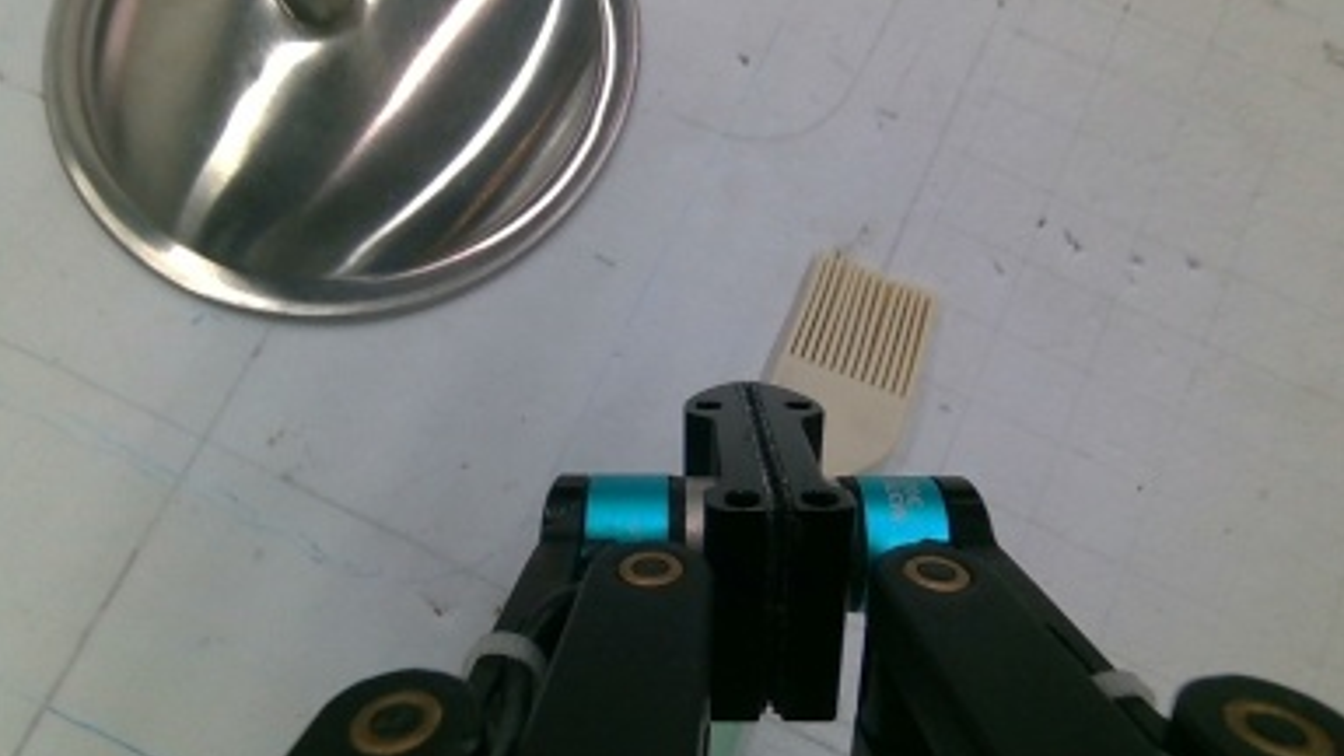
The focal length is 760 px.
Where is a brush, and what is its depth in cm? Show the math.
Pixel: (852, 351)
Opposite edges: (777, 338), (915, 397)
Apparent span = sqrt((915 - 777)**2 + (397 - 338)**2) = 150 px
Physical span ~ 3.5 cm
Distance from the camera = focal length * physical span / apparent span = 760 * 3.5 / 150 = 17.7 cm
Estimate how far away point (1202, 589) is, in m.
0.173
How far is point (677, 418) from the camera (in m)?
0.177
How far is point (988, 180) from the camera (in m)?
0.190
